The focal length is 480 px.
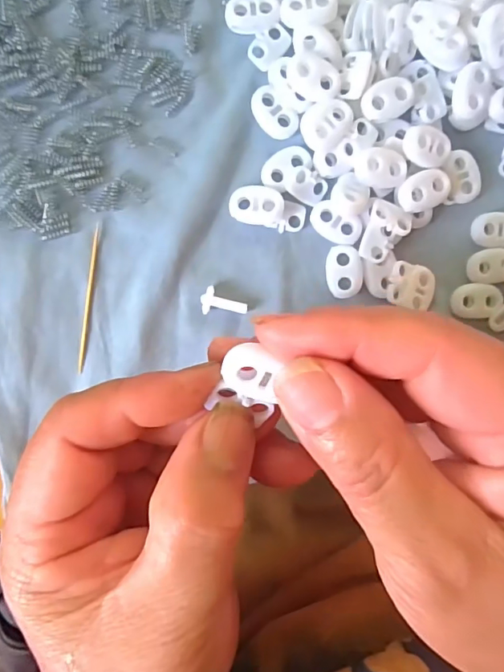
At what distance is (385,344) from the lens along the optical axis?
4.24 inches

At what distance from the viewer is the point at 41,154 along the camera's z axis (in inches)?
7.31

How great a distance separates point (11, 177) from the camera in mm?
185

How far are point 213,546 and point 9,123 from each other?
6.86 inches

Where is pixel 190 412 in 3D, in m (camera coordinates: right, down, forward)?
(-0.016, 0.019, 0.121)

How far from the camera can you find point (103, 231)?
0.192 metres

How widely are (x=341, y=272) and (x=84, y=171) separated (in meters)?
0.113

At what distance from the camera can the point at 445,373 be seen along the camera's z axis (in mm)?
105

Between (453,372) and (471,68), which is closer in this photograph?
(453,372)

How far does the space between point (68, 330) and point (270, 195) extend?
0.099m

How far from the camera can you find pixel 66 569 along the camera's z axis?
11.9cm

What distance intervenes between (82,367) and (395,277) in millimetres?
136

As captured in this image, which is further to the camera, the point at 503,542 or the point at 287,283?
the point at 287,283

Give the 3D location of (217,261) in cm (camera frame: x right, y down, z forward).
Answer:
(-1.5, -3.2, 20.0)

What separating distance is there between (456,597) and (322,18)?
19.9 cm

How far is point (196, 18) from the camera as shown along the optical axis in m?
0.189

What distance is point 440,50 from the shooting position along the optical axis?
0.187 m

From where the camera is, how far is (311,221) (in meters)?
0.199

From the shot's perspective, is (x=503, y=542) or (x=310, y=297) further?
(x=310, y=297)

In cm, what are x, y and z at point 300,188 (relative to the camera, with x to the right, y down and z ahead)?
(2.0, -6.1, 19.4)

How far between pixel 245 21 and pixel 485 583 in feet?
0.674
